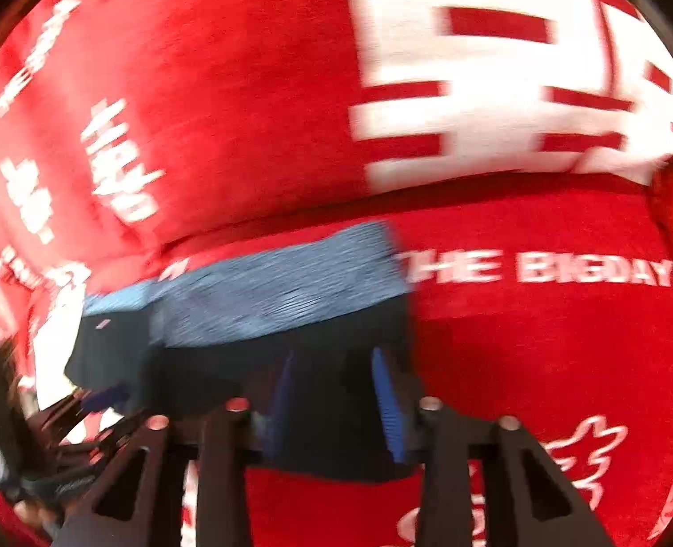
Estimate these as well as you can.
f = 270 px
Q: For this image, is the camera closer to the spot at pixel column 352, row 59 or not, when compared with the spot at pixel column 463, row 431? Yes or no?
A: no
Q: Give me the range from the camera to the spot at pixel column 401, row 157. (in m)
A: The distance from the camera to the spot at pixel column 401, row 157 is 0.168 m.
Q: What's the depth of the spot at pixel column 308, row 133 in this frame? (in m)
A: Measured from the camera, the spot at pixel column 308, row 133 is 0.165 m away.
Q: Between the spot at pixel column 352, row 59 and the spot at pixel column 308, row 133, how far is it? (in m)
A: The distance of the spot at pixel column 308, row 133 from the spot at pixel column 352, row 59 is about 0.059 m.
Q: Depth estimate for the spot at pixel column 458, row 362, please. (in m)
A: In camera coordinates, the spot at pixel column 458, row 362 has a depth of 0.159 m.
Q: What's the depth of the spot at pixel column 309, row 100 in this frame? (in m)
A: Relative to the camera, the spot at pixel column 309, row 100 sits at a depth of 0.148 m.
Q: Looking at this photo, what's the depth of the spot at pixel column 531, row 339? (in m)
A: The camera depth at the spot at pixel column 531, row 339 is 0.148 m.
